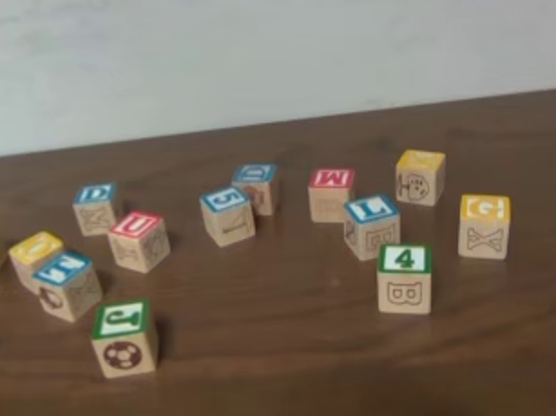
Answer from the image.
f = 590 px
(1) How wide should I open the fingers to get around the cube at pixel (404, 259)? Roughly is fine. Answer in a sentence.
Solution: Measured across, the cube at pixel (404, 259) comes to 3 cm.
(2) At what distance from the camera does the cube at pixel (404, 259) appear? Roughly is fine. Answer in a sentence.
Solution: The range from the camera to the cube at pixel (404, 259) is 34 cm.
